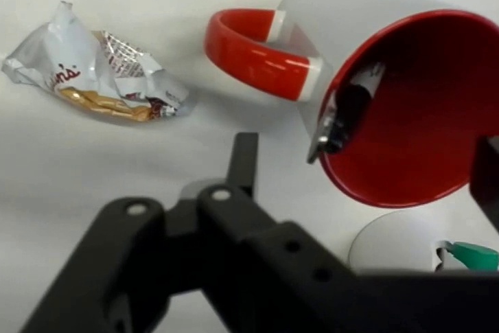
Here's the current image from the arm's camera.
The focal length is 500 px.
1. Seen by the camera, which item is not farther right, the red-lined mug or the wrapper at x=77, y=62?
the wrapper
2. If the red-lined mug were turned to face toward the wrapper, which way would it face in the image, left or right?
left
